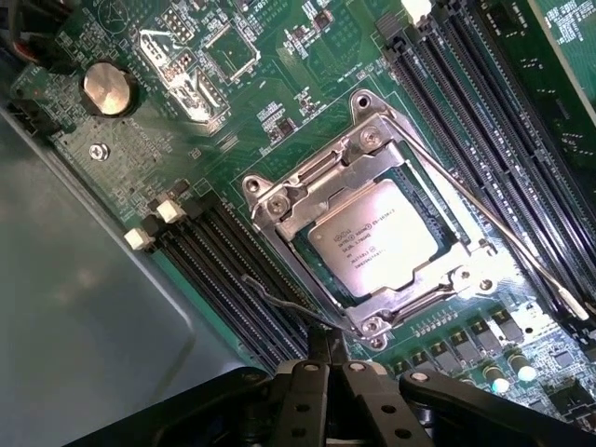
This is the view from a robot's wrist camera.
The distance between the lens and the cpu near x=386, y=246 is 6.0 in.
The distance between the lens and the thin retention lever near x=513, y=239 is 5.8 in.
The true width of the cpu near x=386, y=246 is 1.7 in.
